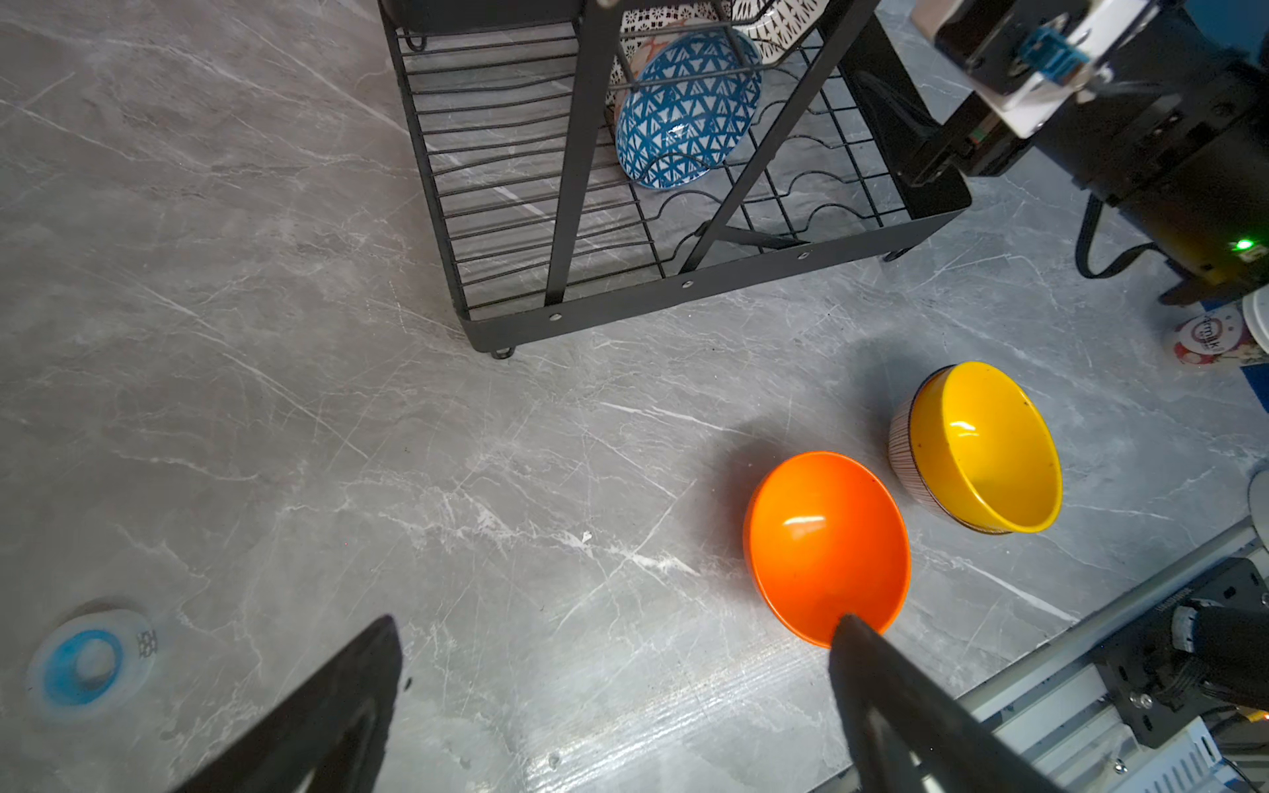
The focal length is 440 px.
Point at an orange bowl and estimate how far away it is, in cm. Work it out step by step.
Position in the image: (825, 542)
Opposite edges: (750, 570), (905, 524)
Apparent span = sqrt((905 - 750)^2 + (570 - 524)^2) = 162 px
Actual span: about 10.8 cm
Depth = focal length * actual span / apparent span = 440 * 10.8 / 162 = 29.3 cm
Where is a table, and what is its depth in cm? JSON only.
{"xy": [275, 344], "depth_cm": 30.6}
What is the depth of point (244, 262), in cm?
31.6
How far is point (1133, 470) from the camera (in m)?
0.407
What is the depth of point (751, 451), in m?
0.350
